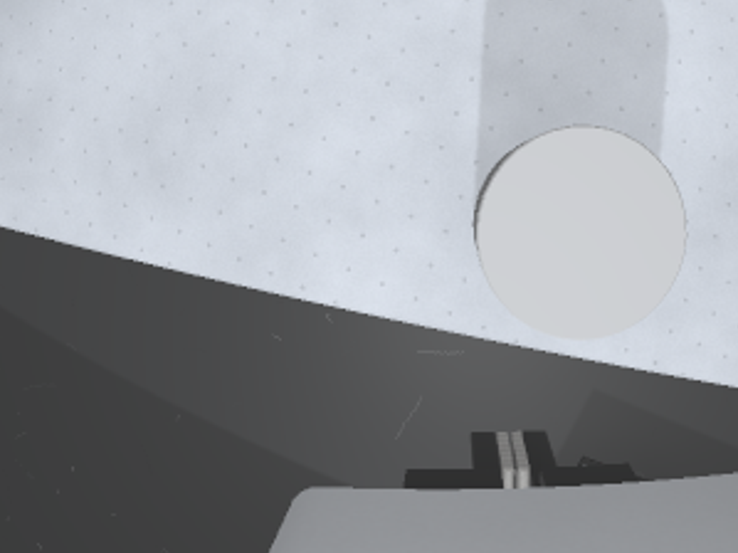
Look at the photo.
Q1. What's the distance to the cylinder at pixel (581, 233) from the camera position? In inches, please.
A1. Estimated at 6.0 inches.

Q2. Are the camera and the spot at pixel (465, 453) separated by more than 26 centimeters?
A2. No.

